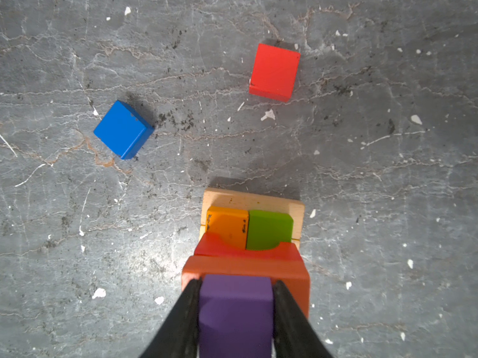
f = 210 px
After rotating the image 180 degrees, does the red cube at (276, 63) appear to the left of the blue cube at (123, 130)?
Yes.
From the camera's view, does putting your hand on the right side of the blue cube at (123, 130) and pushing move the blue cube at (123, 130) toward the orange-red block at (286, 271)?
No.
